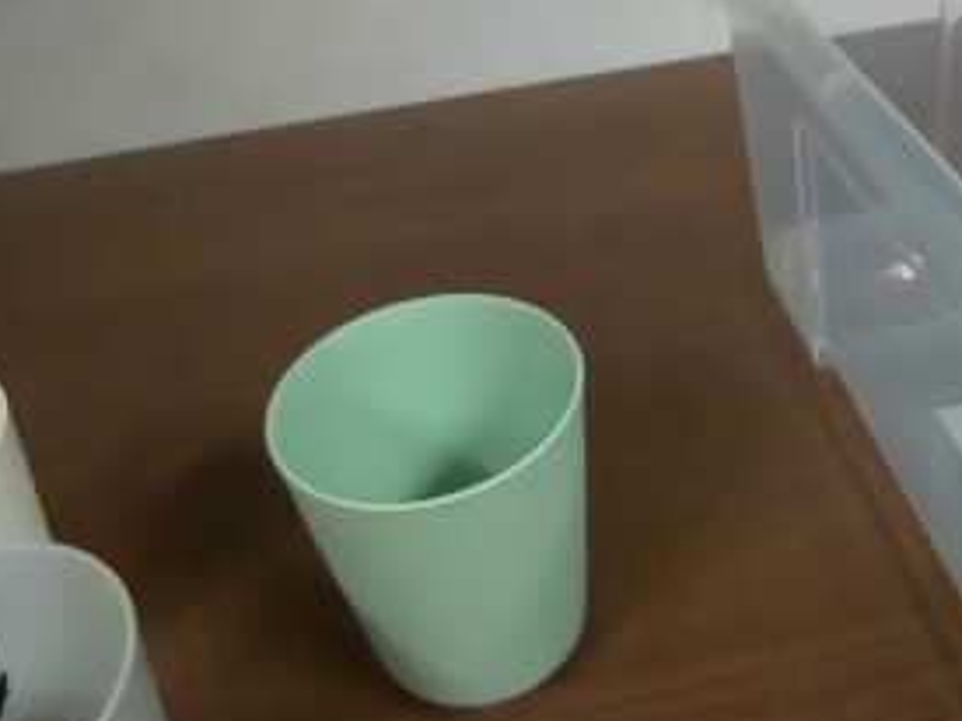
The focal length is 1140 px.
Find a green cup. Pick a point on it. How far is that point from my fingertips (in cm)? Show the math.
Where the fingertips would meet: pixel (528, 634), depth ≈ 9.5 cm
Green cup: pixel (425, 414), depth ≈ 31.6 cm
Forward = object depth − fingertip depth = 31.6 − 9.5 = 22.1 cm
Right of the fingertips ≈ -3.1 cm
Down from the fingertips ≈ 1.7 cm
Straight-line distance = √(forward² + right² + down²) = √(22.1² + (-3.1)² + 1.7²) = 22.4 cm
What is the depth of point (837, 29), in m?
0.41
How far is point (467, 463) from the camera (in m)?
0.33
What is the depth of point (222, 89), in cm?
62.7
